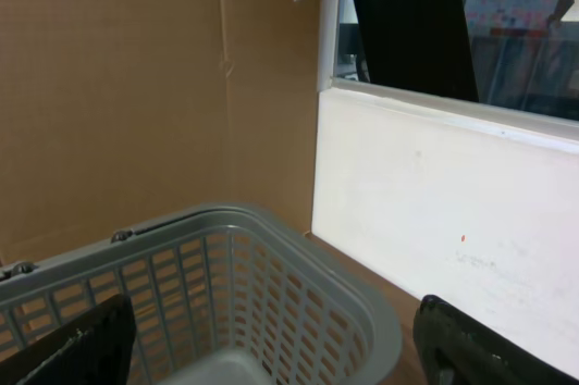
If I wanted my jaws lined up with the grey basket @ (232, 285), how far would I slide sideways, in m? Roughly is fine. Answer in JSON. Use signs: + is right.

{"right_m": -0.06}

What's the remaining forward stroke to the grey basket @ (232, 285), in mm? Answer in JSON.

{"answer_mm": 314}

